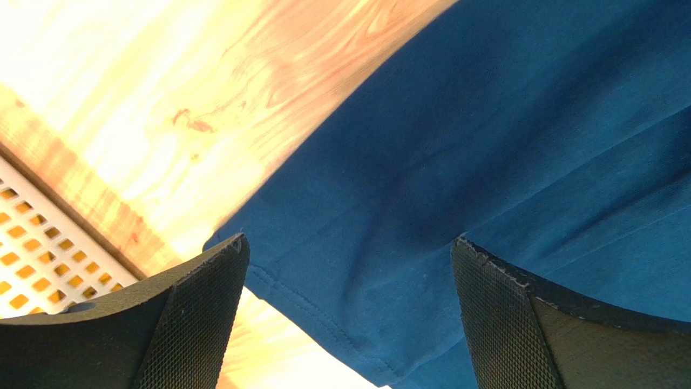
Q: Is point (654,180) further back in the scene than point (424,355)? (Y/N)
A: N
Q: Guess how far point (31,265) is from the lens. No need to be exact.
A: The camera is 199 mm from point (31,265).
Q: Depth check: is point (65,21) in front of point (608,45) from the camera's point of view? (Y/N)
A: N
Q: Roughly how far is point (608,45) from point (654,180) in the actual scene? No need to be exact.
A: Estimated: 55 mm.
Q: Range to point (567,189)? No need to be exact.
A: About 140 mm from the camera.
